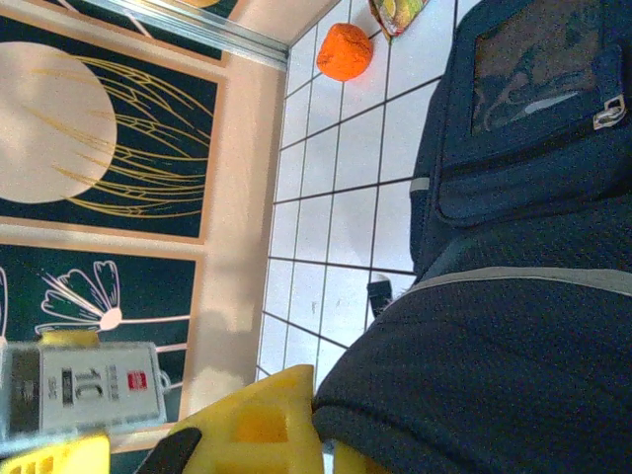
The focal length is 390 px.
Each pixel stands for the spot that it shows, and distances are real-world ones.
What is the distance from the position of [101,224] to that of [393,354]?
701mm

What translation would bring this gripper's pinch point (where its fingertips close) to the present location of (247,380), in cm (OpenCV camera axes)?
(-14.1, 25.0, 69.9)

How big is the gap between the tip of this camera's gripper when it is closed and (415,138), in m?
0.367

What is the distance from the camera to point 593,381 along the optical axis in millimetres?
63

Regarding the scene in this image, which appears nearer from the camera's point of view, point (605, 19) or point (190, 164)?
point (605, 19)

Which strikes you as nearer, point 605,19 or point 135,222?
point 605,19

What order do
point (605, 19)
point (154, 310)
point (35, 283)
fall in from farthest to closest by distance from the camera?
1. point (154, 310)
2. point (35, 283)
3. point (605, 19)

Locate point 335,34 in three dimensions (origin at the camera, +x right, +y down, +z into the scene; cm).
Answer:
(2.4, -25.7, 48.1)

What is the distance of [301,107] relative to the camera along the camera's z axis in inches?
26.27

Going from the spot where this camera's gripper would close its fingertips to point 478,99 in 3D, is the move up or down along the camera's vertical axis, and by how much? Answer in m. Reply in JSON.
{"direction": "up", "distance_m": 0.129}

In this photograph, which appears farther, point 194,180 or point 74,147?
point 194,180

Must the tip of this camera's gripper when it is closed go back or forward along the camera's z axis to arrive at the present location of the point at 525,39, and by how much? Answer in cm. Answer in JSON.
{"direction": "forward", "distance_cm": 14.0}

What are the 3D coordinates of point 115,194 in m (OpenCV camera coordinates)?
(-0.349, -0.082, 0.675)

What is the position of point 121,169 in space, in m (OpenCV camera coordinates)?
(-0.340, -0.126, 0.680)

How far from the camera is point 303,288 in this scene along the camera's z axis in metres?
0.593

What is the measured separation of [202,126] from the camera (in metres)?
0.746

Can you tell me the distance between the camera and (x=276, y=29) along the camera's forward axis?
0.737m

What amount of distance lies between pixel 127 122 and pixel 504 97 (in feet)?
2.105

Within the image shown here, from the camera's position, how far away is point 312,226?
0.589 metres

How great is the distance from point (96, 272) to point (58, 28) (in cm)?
40.4

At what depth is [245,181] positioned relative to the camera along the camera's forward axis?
784 mm

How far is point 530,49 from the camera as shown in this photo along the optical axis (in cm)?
22.9

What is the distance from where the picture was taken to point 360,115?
1.670 ft

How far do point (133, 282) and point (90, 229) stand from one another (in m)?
0.116

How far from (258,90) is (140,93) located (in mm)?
226

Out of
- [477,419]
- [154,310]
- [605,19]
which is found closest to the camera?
[477,419]
